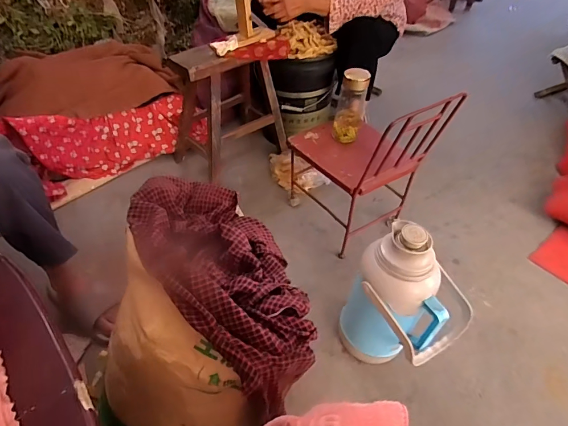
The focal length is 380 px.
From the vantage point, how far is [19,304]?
0.510 metres

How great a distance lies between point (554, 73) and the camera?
1.939 metres

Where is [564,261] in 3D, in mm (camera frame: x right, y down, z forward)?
(812, 140, 1170)

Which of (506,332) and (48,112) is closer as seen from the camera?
(506,332)

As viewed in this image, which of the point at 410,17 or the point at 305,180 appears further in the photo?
the point at 410,17

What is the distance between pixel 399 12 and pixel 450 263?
92.9 cm

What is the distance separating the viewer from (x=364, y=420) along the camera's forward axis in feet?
1.238

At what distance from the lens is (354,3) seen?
119.3 cm

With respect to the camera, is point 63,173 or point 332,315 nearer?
point 332,315

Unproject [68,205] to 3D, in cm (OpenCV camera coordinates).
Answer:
(-74.1, -2.7, 125.3)

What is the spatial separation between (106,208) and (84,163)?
18.1cm

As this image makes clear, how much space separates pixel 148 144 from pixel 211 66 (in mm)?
465

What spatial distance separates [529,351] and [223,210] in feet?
2.659

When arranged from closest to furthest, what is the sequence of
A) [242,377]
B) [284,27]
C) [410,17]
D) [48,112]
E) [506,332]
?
[242,377] < [506,332] < [48,112] < [284,27] < [410,17]

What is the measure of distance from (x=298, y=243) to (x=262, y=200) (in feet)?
0.702

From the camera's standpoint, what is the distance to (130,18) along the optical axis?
1667mm

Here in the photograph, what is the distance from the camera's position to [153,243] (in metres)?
0.609

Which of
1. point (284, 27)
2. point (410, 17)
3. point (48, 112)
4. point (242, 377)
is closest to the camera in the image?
point (242, 377)

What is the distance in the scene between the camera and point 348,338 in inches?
34.82

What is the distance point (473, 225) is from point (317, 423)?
42.65 inches

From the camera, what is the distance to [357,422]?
375mm

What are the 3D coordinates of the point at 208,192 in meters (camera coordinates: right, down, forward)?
(-0.165, -0.044, 0.809)

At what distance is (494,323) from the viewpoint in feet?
3.341
